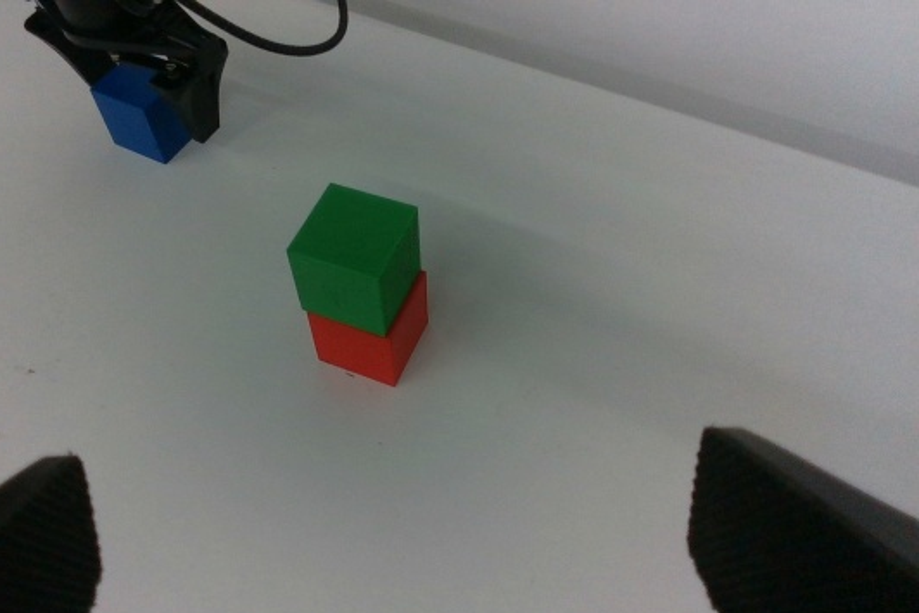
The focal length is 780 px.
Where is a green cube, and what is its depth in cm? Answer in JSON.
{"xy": [353, 251], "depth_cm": 37.9}
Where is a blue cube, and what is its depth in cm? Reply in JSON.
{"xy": [145, 126], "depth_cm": 53.9}
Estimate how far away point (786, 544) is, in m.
0.093
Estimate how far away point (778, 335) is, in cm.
44.7
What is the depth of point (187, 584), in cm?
39.3
